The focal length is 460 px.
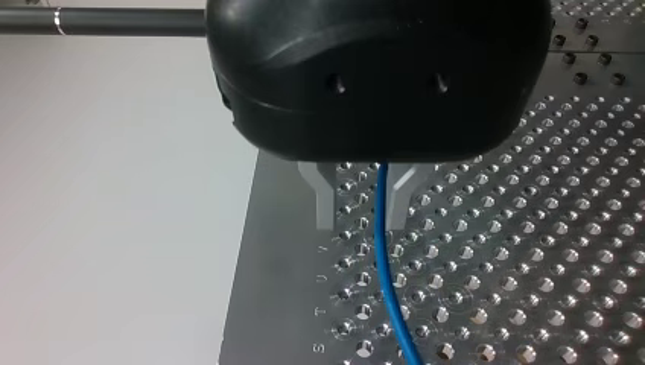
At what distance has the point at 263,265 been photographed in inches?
10.47

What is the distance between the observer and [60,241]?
0.306 m

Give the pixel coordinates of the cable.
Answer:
[388,291]

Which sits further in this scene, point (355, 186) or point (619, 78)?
point (619, 78)

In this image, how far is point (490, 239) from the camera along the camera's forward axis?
277 mm

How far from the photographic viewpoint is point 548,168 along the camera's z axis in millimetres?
316

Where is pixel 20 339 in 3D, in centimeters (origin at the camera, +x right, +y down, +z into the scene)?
(-17.4, 8.1, 26.2)

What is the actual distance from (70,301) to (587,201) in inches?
12.80

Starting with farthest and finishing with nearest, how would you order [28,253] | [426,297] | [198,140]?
[198,140], [28,253], [426,297]

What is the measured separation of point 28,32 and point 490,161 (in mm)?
516

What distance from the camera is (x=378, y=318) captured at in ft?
0.797

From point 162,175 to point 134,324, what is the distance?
119mm

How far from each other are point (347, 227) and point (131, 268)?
0.137m

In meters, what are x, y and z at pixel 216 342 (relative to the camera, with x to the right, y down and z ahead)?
(-0.061, 0.080, 0.255)

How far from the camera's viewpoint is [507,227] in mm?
282

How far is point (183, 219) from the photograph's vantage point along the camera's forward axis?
1.031 ft

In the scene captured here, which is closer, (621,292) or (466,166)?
(621,292)

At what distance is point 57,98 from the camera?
1.370ft
